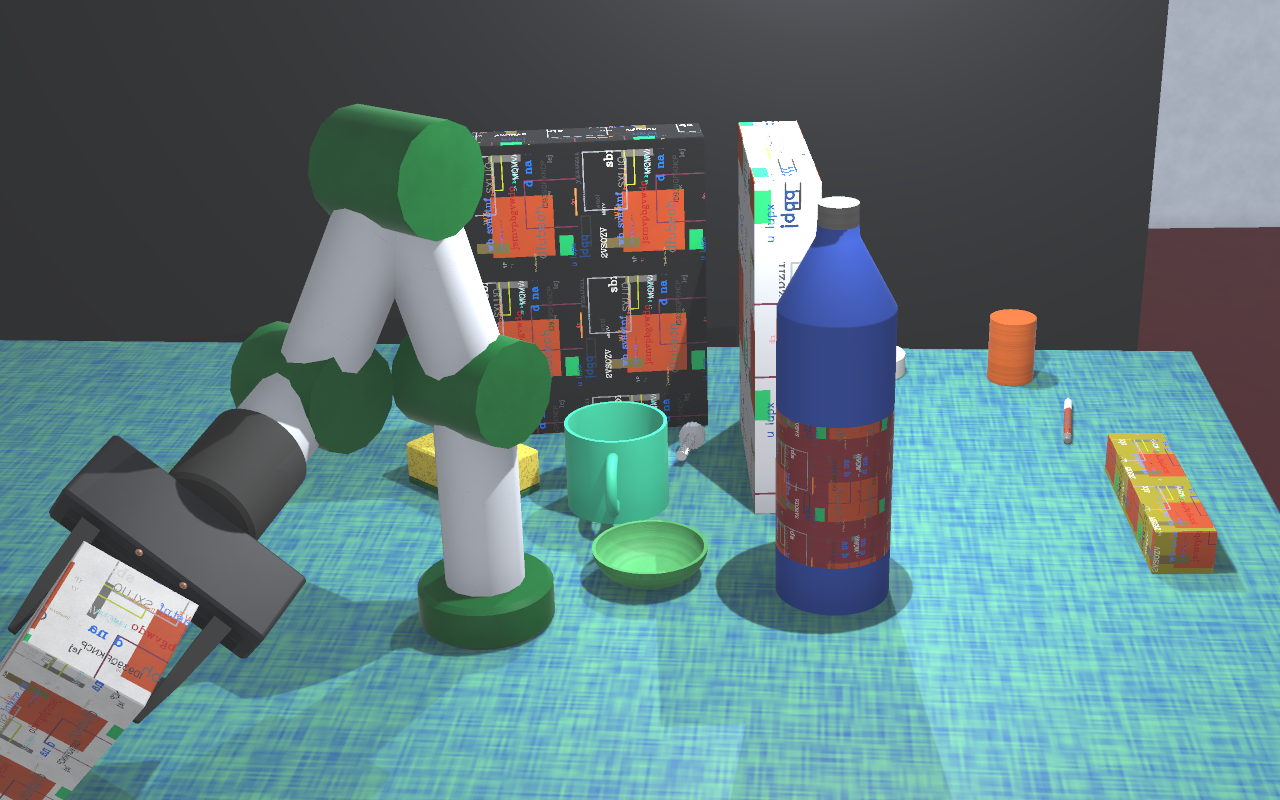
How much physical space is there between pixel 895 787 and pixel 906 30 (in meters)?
1.15

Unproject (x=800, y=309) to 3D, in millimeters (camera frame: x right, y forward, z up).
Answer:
(114, 1215, 64)

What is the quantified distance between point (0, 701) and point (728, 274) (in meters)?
1.32

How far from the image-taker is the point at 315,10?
6.777 ft

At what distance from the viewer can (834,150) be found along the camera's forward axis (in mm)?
2069

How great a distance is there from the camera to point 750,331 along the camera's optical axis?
4.729ft

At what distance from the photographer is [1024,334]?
167.7 centimetres

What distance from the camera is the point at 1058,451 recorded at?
155.3cm

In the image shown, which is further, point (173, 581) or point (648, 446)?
point (648, 446)

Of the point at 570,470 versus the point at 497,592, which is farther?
the point at 570,470

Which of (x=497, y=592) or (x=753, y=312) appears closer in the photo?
(x=497, y=592)

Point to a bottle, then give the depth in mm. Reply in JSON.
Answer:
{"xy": [835, 422], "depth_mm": 1230}

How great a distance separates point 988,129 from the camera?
6.696 ft

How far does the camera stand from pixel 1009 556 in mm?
1371

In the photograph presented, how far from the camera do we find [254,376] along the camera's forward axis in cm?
119.6

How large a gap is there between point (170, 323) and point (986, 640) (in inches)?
53.22

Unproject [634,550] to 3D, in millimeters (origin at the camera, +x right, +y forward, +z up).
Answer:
(-4, 1382, -122)

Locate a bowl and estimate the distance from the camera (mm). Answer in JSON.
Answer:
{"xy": [650, 553], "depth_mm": 1381}

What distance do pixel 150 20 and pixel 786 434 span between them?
47.19 inches
